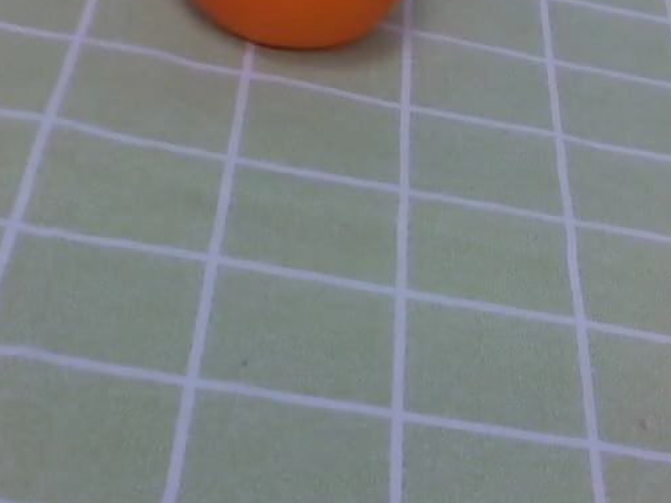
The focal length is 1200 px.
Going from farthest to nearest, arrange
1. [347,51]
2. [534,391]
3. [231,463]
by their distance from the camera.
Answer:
1. [347,51]
2. [534,391]
3. [231,463]

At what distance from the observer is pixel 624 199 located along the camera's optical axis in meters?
0.354

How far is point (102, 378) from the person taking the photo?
0.270 metres

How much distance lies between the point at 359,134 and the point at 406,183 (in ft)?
0.075

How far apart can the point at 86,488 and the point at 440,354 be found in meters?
0.093

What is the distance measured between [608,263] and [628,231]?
1.8 cm

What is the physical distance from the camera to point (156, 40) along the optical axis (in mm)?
364

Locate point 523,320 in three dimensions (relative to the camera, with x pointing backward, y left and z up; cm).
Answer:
(-30.9, -4.9, -1.8)

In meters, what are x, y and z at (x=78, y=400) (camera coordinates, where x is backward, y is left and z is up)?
(-0.264, 0.056, -0.033)

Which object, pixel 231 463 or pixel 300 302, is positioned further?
pixel 300 302

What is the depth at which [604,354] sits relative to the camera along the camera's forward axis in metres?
0.306

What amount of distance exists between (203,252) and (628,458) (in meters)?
0.116

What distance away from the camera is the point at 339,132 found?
0.350 metres

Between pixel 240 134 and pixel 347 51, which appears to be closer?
pixel 240 134

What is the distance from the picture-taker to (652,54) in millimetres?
416

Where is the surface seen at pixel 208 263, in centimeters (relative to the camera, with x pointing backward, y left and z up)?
(-30.1, 3.1, -0.3)

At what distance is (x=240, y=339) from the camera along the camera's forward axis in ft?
0.936

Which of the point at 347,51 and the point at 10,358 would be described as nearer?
the point at 10,358

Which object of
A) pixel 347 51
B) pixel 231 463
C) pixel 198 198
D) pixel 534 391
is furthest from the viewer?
pixel 347 51

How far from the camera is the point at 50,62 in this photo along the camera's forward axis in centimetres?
34.7

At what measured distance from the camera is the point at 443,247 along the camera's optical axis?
1.061 feet

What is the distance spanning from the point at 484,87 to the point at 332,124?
58mm

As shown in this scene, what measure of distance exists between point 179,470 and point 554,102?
0.188 metres
